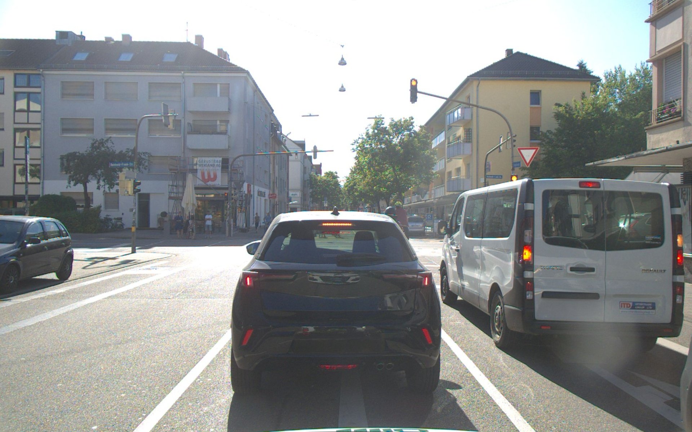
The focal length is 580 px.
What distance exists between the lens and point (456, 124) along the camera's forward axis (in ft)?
166

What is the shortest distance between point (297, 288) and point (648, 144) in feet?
45.9

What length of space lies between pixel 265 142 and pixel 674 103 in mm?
47902

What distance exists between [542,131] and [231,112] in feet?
82.5

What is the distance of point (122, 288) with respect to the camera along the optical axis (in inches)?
479

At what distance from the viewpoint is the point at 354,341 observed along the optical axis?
4.38 meters

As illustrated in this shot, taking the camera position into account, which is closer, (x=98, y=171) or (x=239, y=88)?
(x=98, y=171)

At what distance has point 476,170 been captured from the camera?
47.2 metres

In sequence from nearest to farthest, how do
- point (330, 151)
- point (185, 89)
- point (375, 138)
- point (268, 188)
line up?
1. point (330, 151)
2. point (185, 89)
3. point (375, 138)
4. point (268, 188)

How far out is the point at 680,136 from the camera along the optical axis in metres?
14.3

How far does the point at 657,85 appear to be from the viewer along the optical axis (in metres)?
15.4

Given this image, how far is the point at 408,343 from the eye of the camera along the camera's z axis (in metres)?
4.59

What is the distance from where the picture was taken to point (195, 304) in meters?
9.99

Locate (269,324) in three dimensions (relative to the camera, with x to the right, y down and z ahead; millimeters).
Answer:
(-641, 834, 4531)

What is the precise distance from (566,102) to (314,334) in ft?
155

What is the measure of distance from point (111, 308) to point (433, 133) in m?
61.2

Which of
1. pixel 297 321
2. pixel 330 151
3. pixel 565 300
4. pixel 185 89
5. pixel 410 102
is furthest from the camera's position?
pixel 185 89

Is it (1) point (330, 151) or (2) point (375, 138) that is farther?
(2) point (375, 138)

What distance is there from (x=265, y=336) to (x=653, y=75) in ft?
48.2

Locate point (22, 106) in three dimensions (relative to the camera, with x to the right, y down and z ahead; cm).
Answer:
(-2698, -825, 4765)

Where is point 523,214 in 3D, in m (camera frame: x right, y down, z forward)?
(1.92, 0.02, 6.52)

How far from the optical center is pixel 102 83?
1834 inches

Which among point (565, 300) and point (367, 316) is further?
point (565, 300)
